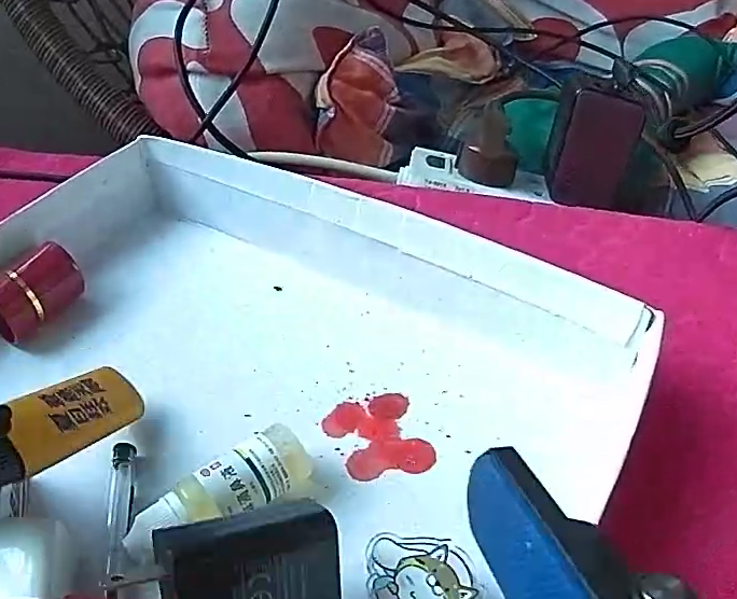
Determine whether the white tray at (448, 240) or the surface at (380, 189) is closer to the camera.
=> the white tray at (448, 240)
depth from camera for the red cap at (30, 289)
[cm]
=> Close to 24.6 cm.
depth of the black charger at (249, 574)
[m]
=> About 0.146 m from the camera.
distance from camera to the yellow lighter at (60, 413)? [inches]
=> It's about 7.1 in away.
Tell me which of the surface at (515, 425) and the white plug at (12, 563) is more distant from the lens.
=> It would be the surface at (515, 425).
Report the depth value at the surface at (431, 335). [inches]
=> Looks like 10.2 in.
